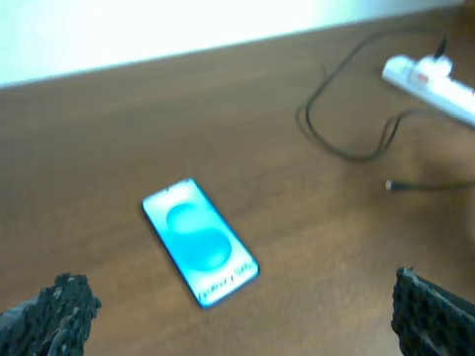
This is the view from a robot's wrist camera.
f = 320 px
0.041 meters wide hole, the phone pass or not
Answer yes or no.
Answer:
No
